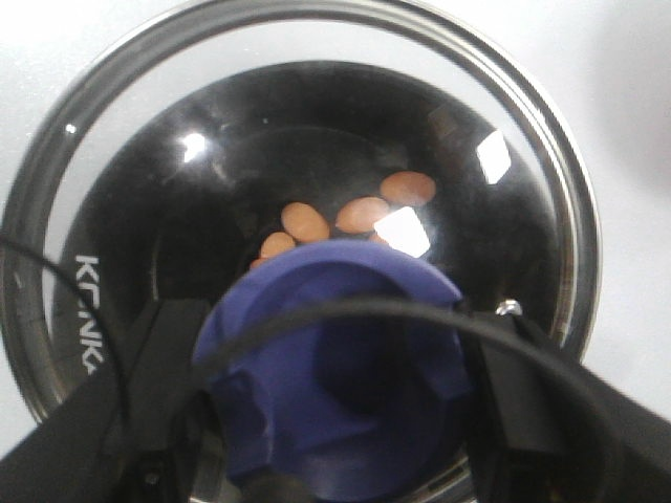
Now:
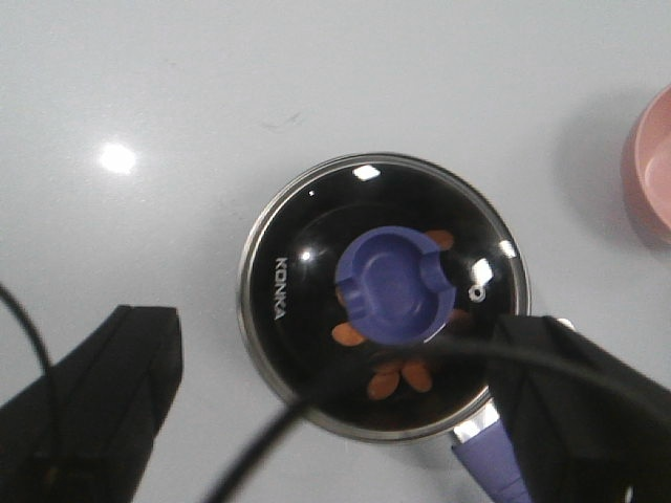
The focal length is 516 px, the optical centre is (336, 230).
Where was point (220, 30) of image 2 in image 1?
out of view
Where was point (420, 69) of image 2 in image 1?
out of view
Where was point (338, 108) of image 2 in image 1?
out of view
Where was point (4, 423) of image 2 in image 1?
on the gripper
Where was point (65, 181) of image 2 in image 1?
out of view
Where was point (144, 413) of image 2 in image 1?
on the gripper
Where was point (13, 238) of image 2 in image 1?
out of view
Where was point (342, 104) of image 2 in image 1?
out of view
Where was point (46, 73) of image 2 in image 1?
out of view
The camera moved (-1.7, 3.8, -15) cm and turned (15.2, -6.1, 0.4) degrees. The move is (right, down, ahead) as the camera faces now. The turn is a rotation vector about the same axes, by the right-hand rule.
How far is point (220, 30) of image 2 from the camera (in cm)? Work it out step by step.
Match in image 1: out of view, so can't triangulate
Depth by eye ≈ 41.9 cm
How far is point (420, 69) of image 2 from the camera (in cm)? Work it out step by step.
Match in image 1: out of view, so can't triangulate
Depth by eye ≈ 42.1 cm
